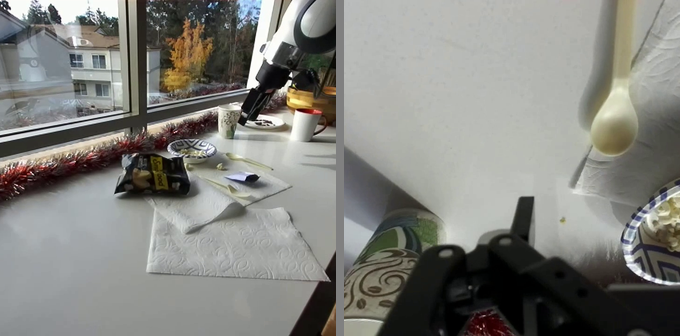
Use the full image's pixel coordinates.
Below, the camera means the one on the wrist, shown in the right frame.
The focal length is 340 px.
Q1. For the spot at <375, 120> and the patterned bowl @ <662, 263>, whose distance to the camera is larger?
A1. the patterned bowl @ <662, 263>

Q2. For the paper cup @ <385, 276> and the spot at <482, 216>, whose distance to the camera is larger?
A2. the spot at <482, 216>

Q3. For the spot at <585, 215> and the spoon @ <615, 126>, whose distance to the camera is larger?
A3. the spot at <585, 215>

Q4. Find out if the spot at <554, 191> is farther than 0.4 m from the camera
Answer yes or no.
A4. no

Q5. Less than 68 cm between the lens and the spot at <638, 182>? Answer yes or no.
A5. yes

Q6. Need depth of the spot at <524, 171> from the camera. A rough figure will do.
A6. roughly 0.29 m

